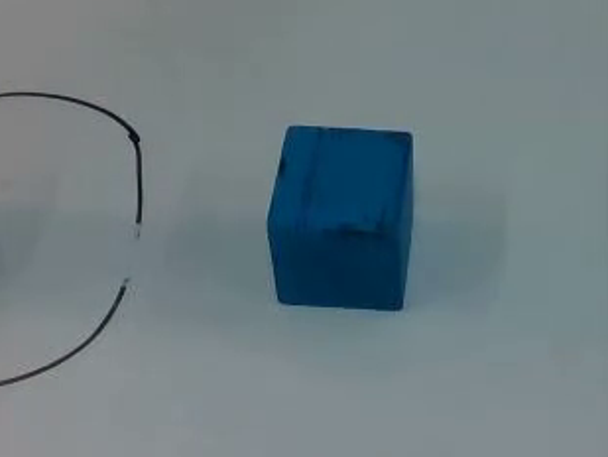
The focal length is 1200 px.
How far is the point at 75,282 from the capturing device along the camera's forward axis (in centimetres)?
48.2

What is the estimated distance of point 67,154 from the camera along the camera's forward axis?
52.7 centimetres

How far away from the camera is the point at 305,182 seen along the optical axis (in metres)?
0.433

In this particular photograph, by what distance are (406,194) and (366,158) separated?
1.9cm

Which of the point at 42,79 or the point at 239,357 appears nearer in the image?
the point at 239,357

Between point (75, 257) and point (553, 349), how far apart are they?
0.193m

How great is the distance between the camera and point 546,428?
0.414 meters

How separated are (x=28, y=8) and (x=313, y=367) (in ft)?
0.837

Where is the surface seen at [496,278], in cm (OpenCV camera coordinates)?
(7.4, 1.9, 45.8)

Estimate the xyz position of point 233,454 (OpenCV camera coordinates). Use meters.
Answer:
(-0.025, 0.079, 0.424)

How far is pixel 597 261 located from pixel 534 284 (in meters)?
0.027

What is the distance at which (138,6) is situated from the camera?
585 mm

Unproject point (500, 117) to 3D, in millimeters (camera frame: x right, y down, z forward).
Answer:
(85, -48, 512)

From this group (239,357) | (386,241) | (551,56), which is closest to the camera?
(386,241)

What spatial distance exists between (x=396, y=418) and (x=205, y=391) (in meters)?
0.071

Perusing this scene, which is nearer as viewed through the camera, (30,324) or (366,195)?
(366,195)

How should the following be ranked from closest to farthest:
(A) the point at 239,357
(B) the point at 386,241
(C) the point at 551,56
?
(B) the point at 386,241
(A) the point at 239,357
(C) the point at 551,56

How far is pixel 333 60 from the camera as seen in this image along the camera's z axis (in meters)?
0.547

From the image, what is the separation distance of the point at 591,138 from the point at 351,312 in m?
0.132

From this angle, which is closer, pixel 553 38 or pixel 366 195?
pixel 366 195

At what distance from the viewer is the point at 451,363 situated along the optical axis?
43.6cm

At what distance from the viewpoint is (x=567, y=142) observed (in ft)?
1.637

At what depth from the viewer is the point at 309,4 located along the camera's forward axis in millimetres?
573
